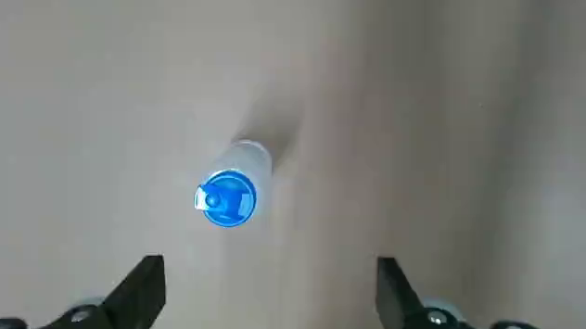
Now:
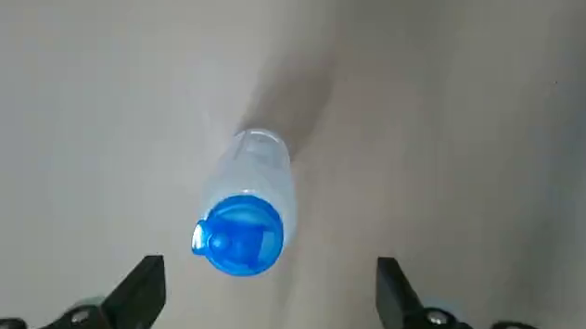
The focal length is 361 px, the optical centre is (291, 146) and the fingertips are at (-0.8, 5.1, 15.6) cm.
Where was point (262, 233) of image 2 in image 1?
[241, 195]
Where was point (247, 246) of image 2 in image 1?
[231, 204]
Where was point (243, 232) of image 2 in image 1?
[228, 193]
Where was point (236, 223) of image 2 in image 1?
[224, 188]
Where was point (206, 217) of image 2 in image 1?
[205, 183]
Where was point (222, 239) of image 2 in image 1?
[214, 198]
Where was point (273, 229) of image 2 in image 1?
[249, 193]
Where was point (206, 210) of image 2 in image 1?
[205, 180]
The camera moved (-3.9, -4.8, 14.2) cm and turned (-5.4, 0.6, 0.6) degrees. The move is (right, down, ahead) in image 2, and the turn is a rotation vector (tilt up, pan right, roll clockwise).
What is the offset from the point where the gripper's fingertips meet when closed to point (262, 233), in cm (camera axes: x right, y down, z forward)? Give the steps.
Same point in image 1: (241, 195)
Lens distortion: small
Corrected for the turn = (241, 195) rotated by (5.4, -0.6, -0.6) degrees = (238, 161)
Shift in y = 161 − 233 = -72 px
Pixels from centre = 161 − 146 = 15 px
Depth = (focal length × move down − pixels from centre × move ahead) / shift = (361 × (-4.8) − 15 × 14.2) / (-72) = (-1732.8 − 213) / (-72) = -1945.8 / (-72) = 27.0 cm
Right of the camera = (x − centre x) × depth / focal length = (262 − 291) × 27.0 / 361 = -2.2 cm
Down from the camera = (y − centre y) × depth / focal length = (233 − 146) × 27.0 / 361 = 6.5 cm
Offset = (right, down, depth) − fingertips = (-2.2, 6.5, 27.0) − (-0.8, 5.1, 15.6) = (-1.4, 1.4, 11.4) cm
Is that point where the fingertips would close? no
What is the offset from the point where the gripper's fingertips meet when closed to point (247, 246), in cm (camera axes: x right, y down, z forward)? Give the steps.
Same point in image 1: (231, 204)
Lens distortion: small
Corrected for the turn = (231, 204) rotated by (5.4, -0.6, -0.6) degrees = (228, 170)
Shift in y = 170 − 246 = -76 px
Pixels from centre = 170 − 146 = 24 px
Depth = (focal length × move down − pixels from centre × move ahead) / shift = (361 × (-4.8) − 24 × 14.2) / (-76) = (-1732.8 − 340.8) / (-76) = -2073.6 / (-76) = 27.3 cm
Right of the camera = (x − centre x) × depth / focal length = (247 − 291) × 27.3 / 361 = -3.3 cm
Down from the camera = (y − centre y) × depth / focal length = (246 − 146) × 27.3 / 361 = 7.6 cm
Offset = (right, down, depth) − fingertips = (-3.3, 7.6, 27.3) − (-0.8, 5.1, 15.6) = (-2.5, 2.5, 11.7) cm
Is that point where the fingertips would close? no
